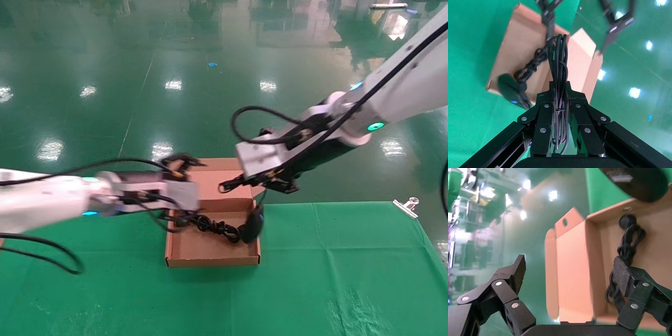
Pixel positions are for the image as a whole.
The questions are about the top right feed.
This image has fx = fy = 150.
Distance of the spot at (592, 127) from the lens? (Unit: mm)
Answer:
About 91 mm.
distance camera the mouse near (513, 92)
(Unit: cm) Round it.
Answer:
About 34 cm.
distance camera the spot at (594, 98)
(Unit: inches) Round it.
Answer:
About 24 in.
